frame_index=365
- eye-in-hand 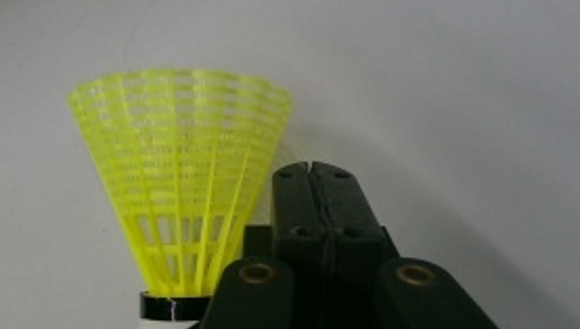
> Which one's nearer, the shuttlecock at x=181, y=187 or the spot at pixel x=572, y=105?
the shuttlecock at x=181, y=187
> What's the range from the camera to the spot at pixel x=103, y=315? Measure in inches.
about 6 inches
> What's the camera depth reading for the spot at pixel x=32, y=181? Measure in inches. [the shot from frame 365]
about 7 inches
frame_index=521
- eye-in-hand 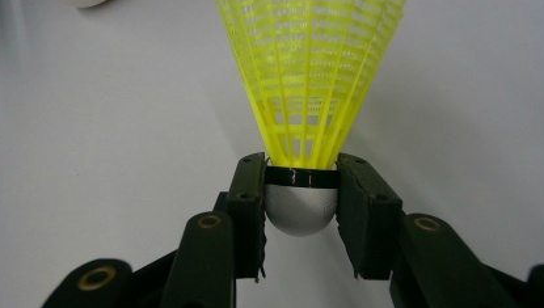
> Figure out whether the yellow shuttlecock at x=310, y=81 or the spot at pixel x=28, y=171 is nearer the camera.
the yellow shuttlecock at x=310, y=81
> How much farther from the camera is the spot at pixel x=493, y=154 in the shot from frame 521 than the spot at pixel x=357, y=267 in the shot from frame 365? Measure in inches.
2 inches
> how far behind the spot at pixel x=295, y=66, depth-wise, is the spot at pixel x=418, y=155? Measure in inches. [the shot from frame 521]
about 3 inches
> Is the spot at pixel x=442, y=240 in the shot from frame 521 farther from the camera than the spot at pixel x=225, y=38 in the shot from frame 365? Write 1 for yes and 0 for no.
0
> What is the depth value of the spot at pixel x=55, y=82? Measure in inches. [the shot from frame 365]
about 8 inches
